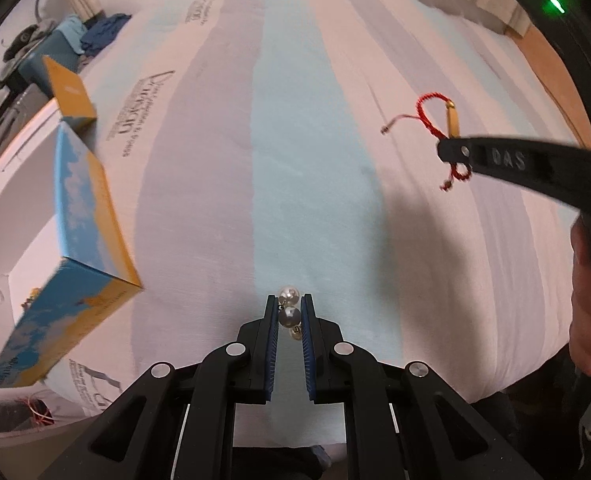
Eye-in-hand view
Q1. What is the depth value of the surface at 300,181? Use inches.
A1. Approx. 10.6 in.

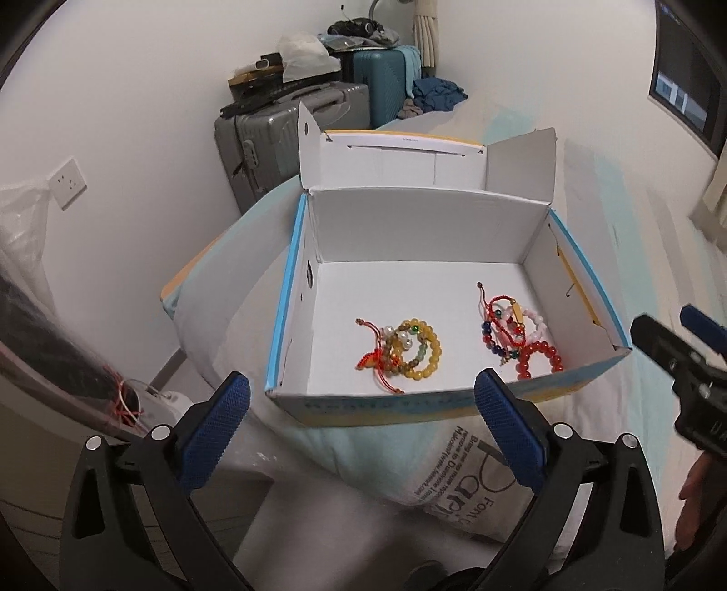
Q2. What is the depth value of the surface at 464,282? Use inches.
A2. Approx. 14.8 in.

